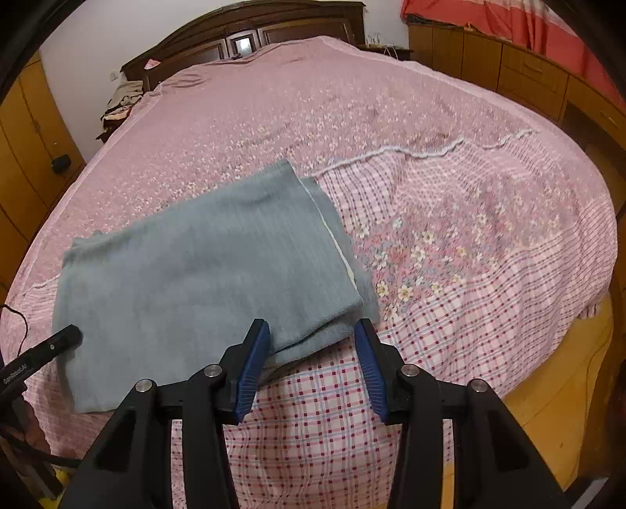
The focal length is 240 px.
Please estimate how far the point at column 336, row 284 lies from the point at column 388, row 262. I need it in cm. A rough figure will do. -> 4 centimetres
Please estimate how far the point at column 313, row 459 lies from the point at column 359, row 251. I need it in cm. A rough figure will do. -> 13 centimetres
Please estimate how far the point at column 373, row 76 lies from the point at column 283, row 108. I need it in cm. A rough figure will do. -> 32 centimetres
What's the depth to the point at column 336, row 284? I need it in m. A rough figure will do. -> 0.13 metres
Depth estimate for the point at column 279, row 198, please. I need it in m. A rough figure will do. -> 0.18 metres
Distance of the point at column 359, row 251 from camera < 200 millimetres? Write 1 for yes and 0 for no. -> 1
